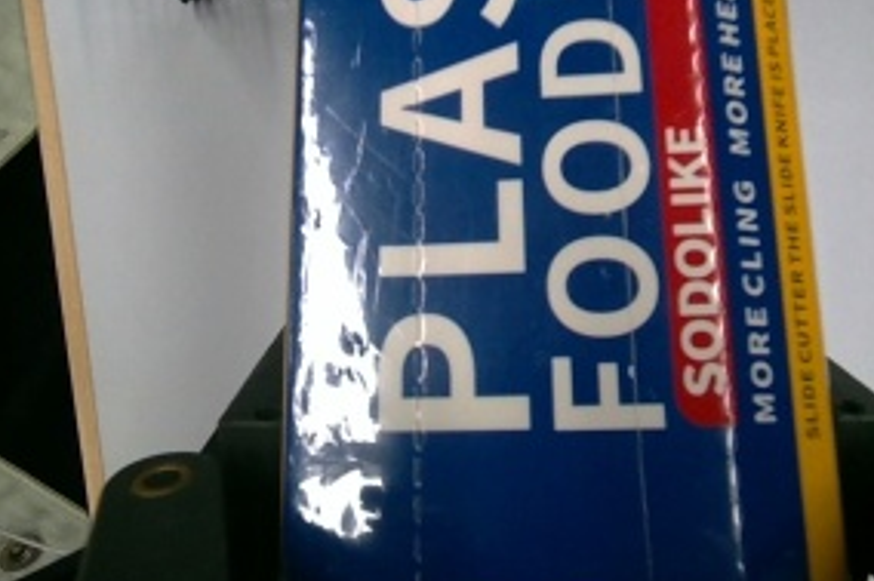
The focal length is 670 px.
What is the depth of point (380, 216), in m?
0.075
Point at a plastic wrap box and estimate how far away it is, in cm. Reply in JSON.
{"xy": [552, 302], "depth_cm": 7.1}
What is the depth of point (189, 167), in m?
0.255
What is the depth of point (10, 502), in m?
0.295
